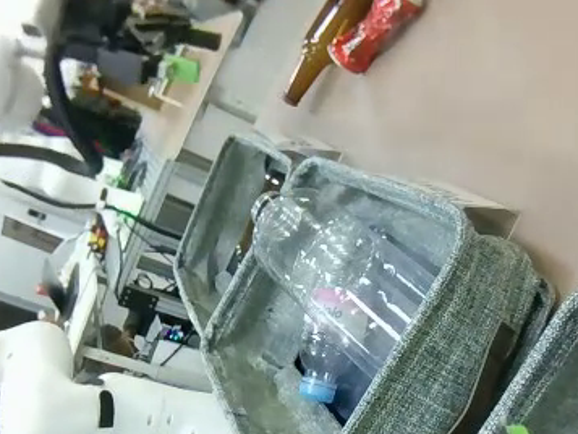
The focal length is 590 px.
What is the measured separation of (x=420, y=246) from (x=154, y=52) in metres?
0.342

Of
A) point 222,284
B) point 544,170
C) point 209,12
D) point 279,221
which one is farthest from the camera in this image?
point 209,12

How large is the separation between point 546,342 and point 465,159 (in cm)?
26.9

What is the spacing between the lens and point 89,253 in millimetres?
2608

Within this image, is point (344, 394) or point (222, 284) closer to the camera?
point (344, 394)

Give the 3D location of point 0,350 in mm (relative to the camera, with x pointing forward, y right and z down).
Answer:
(789, -432, 187)

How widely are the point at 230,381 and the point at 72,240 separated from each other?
272.5 centimetres

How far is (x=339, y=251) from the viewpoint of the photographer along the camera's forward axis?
0.581 m

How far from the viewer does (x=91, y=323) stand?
2.279 meters

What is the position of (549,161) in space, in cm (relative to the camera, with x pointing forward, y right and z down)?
(40.6, 19.1, -4.5)

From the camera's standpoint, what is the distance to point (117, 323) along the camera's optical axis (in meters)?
2.489

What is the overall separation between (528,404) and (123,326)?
2.532m

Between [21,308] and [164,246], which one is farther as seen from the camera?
[21,308]

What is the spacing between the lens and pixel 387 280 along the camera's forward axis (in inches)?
20.34

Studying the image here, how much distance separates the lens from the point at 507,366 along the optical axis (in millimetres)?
343

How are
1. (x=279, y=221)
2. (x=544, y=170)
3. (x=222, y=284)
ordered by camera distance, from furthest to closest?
(x=222, y=284)
(x=279, y=221)
(x=544, y=170)

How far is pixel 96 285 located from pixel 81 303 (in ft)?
0.380

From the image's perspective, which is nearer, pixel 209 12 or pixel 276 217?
pixel 276 217

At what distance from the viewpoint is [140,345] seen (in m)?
2.624

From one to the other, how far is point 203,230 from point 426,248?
448mm

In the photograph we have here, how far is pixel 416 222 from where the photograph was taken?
0.494m

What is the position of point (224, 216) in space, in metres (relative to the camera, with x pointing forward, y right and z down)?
(0.852, -0.094, -0.002)

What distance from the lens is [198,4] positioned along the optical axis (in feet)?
15.195
